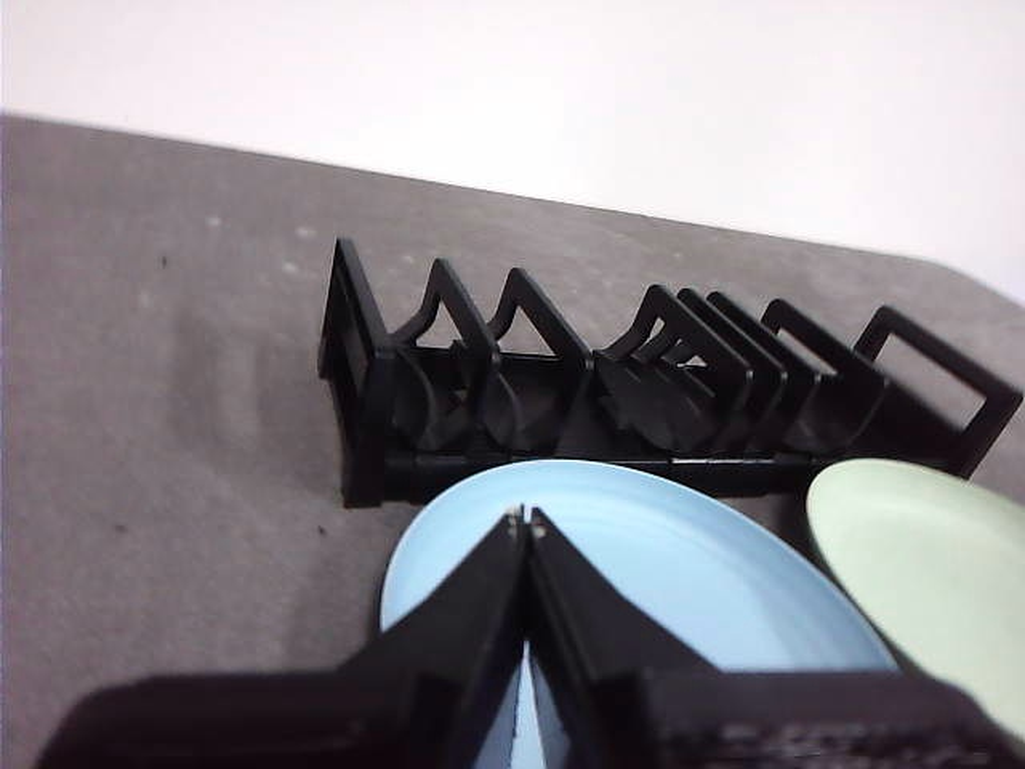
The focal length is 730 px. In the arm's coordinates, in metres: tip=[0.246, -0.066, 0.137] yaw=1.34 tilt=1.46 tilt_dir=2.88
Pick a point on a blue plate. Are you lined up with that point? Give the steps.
Blue plate: at (671, 563)
Where the gripper would land if it went straight down: below the picture
Error right in the picture: about 0.104 m
Error up in the picture: about 0.159 m
Picture right, in the arm's axes = (cos(yaw), sin(yaw)) = (cos(1.34), sin(1.34)) = (0.229, 0.973)
Picture up, in the arm's axes = (-sin(yaw), cos(yaw)) = (-0.973, 0.229)
Move = error right * picture right + error up * picture up = 0.104 * (0.229, 0.973) + 0.159 * (-0.973, 0.229) = (-0.131, 0.138) m
New position = tip + move = (0.246, -0.066) + (-0.131, 0.138) = (0.115, 0.072) m
Length of the move = sqrt((-0.131)^2 + 0.138^2) = 0.190 m
Lined up (within 0.02 m)? 0.190 >= 0.02, so no
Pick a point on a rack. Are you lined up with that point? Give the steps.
Rack: at (641, 394)
Where the gripper would land if it went straight down: below the picture
Error right in the picture: about 0.100 m
Error up in the picture: about 0.280 m
Picture right, in the arm's axes = (cos(yaw), sin(yaw)) = (cos(1.34), sin(1.34)) = (0.229, 0.973)
Picture up, in the arm's axes = (-sin(yaw), cos(yaw)) = (-0.973, 0.229)
Move = error right * picture right + error up * picture up = 0.100 * (0.229, 0.973) + 0.280 * (-0.973, 0.229) = (-0.250, 0.161) m
New position = tip + move = (0.246, -0.066) + (-0.250, 0.161) = (-0.004, 0.095) m
Length of the move = sqrt((-0.250)^2 + 0.161^2) = 0.297 m
Lined up (within 0.02 m)? 0.297 >= 0.02, so no
